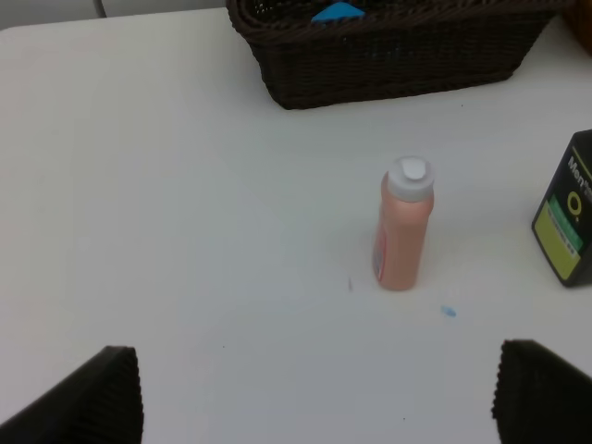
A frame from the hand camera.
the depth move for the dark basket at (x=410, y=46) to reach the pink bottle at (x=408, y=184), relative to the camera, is closer
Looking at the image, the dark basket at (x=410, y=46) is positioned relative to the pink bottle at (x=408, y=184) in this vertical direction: up.
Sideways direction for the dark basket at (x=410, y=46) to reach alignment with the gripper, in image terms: left.
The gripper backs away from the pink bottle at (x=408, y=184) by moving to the left.
